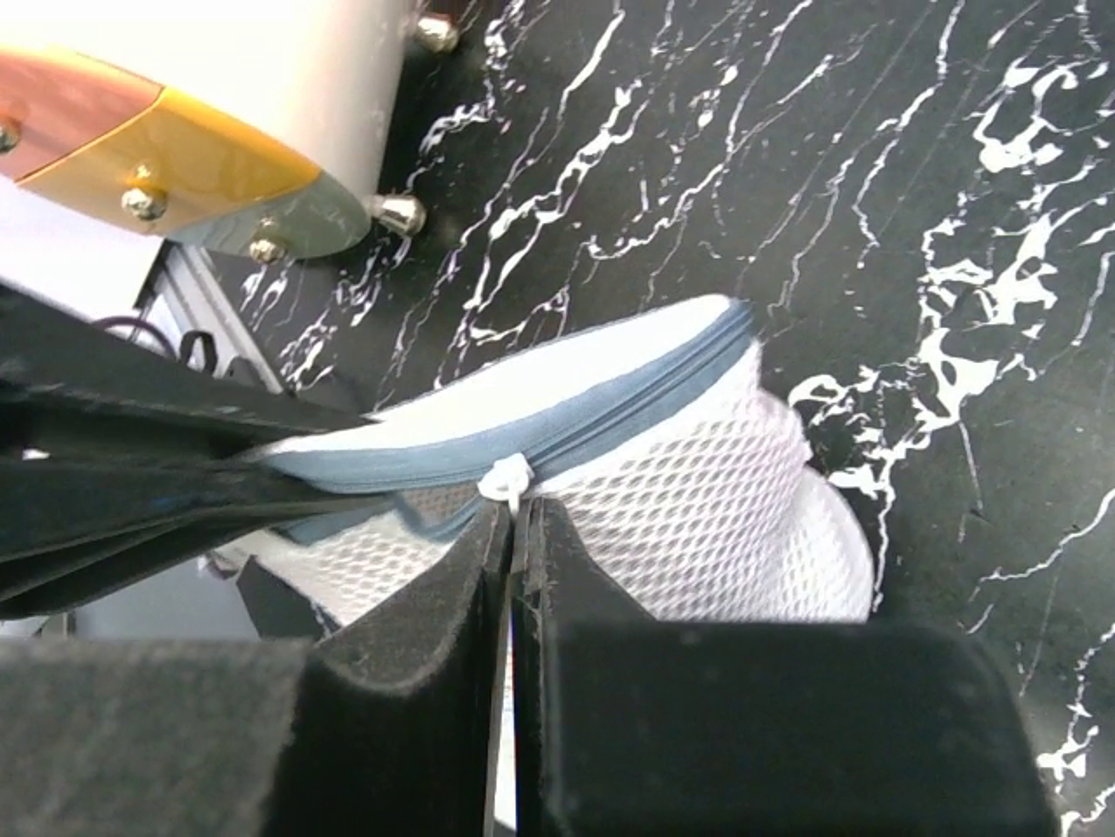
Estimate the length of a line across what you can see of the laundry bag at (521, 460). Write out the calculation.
Actual size ≈ 12.1 cm
Edge pixels: (265, 462), (808, 458)
Apparent size = √((808 − 265)² + (462 − 458)²) = 543 px
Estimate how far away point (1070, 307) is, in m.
0.246
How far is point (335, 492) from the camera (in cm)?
15.1
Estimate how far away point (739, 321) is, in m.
0.173
